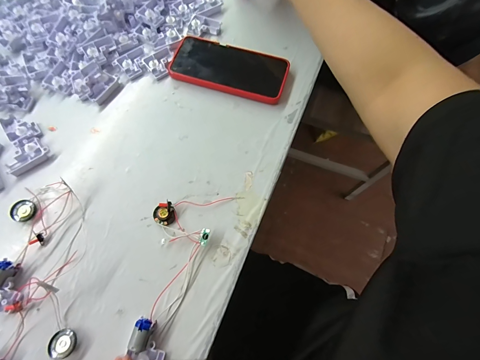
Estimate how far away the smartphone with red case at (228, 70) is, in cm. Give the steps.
Endpoints: (173, 55), (285, 83)
Real size ≈ 16.6 cm
Apparent size = √((285 − 173)² + (83 − 55)²) = 115 px
Focal length ≈ 250 px
Depth = focal length × real size ÷ apparent size = 250 × 16.6 ÷ 115 = 36.1 cm
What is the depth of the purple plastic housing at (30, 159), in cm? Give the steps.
Endpoints: (7, 171), (48, 147)
Real size ≈ 5.9 cm
Apparent size = √((48 − 7)² + (171 − 147)²) = 48 px
Depth = focal length × real size ÷ apparent size = 250 × 5.9 ÷ 48 = 30.7 cm
